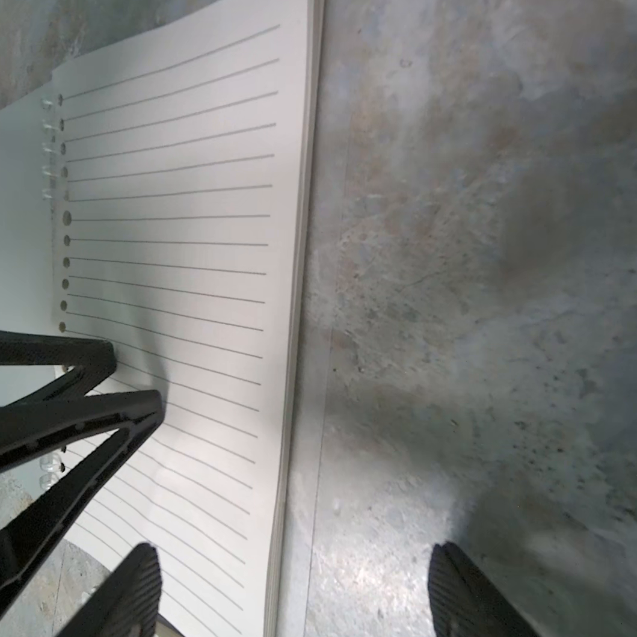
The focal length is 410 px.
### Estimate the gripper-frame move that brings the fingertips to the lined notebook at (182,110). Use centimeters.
left by 4.0 centimeters, up by 9.1 centimeters, forward by 10.9 centimeters

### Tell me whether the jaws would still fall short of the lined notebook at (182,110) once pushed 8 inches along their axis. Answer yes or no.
no

